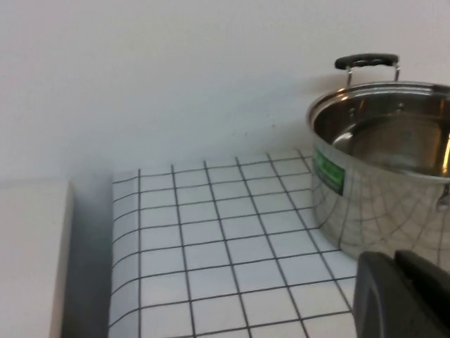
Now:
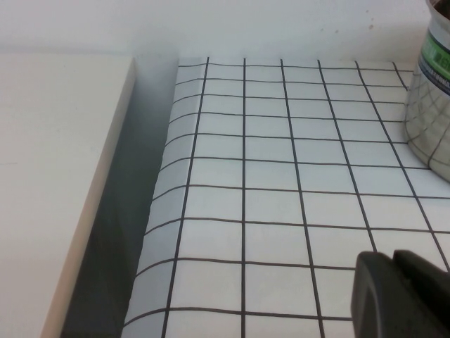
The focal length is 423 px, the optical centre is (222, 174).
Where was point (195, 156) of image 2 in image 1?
[142, 276]
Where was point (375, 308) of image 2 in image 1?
on the gripper
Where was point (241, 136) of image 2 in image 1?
[180, 246]
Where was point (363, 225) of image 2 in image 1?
[296, 317]
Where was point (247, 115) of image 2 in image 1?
[182, 224]
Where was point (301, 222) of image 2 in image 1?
[244, 325]
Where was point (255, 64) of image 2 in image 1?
[182, 170]
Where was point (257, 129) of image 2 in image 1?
[193, 237]
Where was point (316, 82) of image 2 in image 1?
[238, 179]
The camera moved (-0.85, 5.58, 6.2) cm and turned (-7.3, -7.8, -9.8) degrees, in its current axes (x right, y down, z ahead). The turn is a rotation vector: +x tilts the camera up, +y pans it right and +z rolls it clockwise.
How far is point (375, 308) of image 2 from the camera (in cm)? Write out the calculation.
Same point in image 1: it moves with the camera, so can't triangulate
Estimated depth ≈ 9.3 cm
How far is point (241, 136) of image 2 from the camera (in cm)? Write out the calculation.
Same point in image 1: (180, 246)
Lens distortion: small
Without the rotation = (180, 246) rotated by (7.3, 7.8, 9.8) degrees = (231, 188)
Parallax in y = 188 - 136 = 52 px
Pixels from centre = 188 - 174 = 14 px
Depth = (focal length * move down - pixels from centre * move ahead) / parallax = (423 * 5.58 - 14 * 6.2) / 52 = (2360.34 - 86.8) / 52 = 2273.54 / 52 = 43.7 cm
